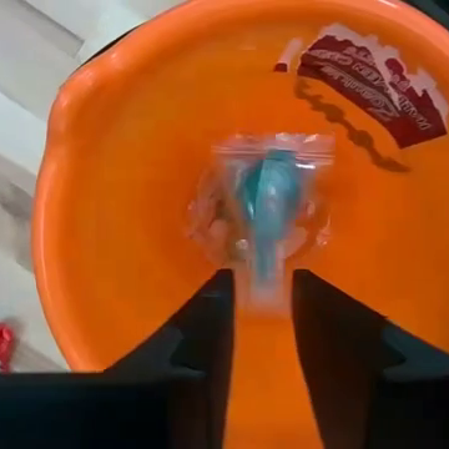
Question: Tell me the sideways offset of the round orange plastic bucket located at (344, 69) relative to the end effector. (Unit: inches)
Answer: 1.3 inches right.

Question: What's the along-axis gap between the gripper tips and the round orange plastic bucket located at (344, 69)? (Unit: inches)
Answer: ~2.9 inches.

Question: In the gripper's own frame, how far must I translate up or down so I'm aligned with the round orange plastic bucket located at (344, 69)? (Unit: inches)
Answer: 2.2 inches up.

